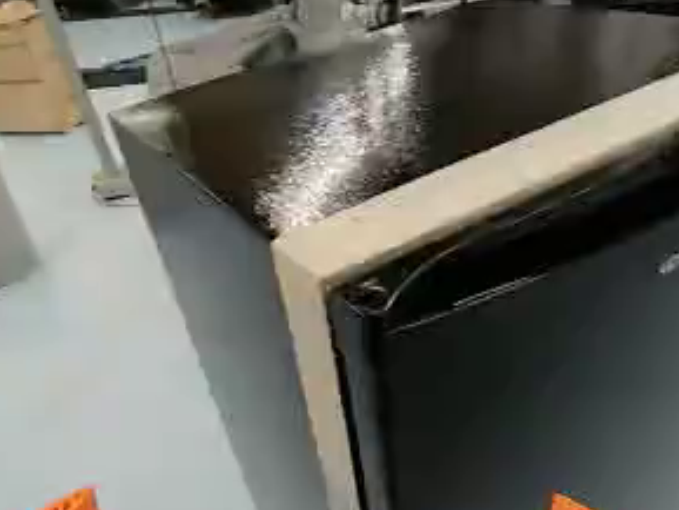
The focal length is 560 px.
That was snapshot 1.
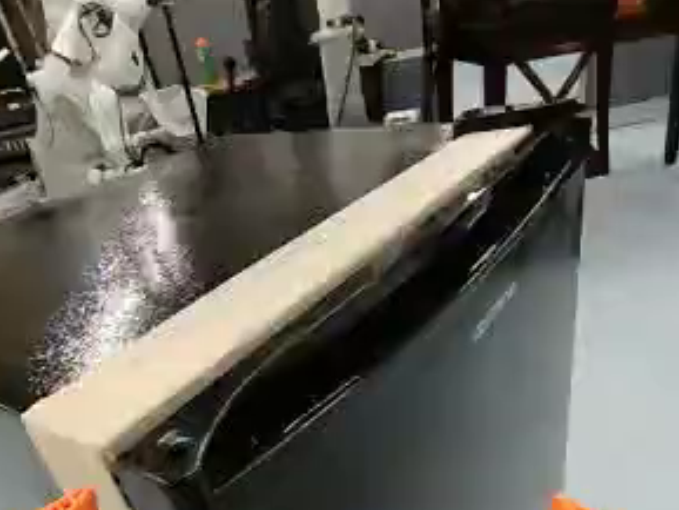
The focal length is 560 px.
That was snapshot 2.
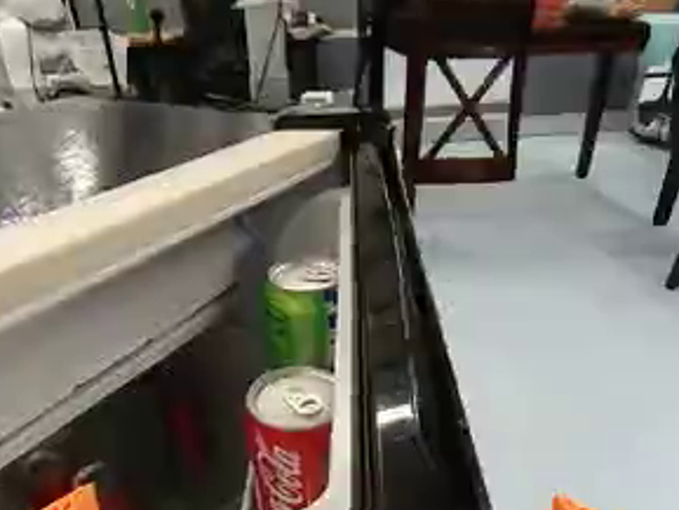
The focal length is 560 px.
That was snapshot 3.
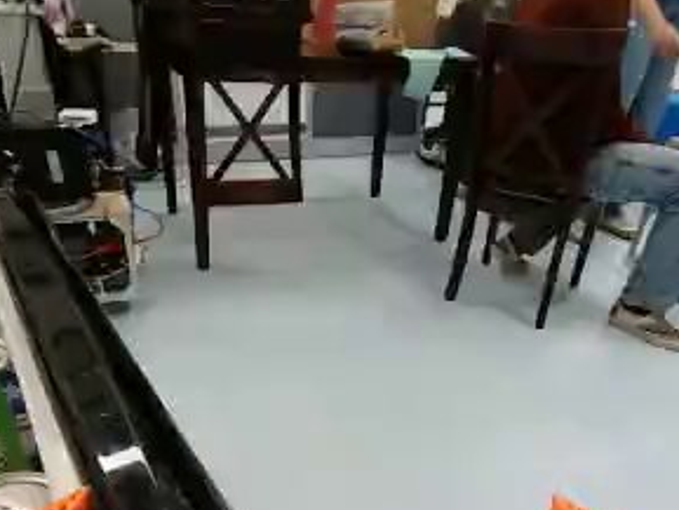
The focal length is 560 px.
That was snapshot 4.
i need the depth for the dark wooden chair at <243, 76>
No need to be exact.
Depth: 2.1 m.
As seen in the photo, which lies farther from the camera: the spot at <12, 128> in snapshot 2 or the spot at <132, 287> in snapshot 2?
It's the spot at <12, 128> in snapshot 2.
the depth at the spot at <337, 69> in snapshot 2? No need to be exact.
The spot at <337, 69> in snapshot 2 sits about 2.0 m away.
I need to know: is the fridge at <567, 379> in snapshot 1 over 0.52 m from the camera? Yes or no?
no
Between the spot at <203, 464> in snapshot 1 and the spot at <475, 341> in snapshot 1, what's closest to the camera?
The spot at <475, 341> in snapshot 1 is in front.
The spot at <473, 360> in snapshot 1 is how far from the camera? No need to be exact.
It's roughly 0.3 m from the lens.
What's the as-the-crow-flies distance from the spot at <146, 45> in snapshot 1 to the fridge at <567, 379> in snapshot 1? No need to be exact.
It comes to 5.8 m.
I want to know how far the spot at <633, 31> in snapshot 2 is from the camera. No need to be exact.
The depth is 2.1 m.
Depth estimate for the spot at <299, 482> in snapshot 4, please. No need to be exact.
Its depth is about 1.2 m.
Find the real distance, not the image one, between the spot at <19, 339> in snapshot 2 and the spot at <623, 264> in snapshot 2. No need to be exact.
About 2.1 m, straight-line.
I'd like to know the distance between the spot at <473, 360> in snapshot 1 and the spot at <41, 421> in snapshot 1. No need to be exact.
Looks like 1.4 m.
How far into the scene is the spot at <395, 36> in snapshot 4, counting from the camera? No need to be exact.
The spot at <395, 36> in snapshot 4 sits about 2.4 m away.
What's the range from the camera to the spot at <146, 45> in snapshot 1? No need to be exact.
Depth: 5.5 m.
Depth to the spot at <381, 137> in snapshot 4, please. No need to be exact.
3.2 m, roughly.
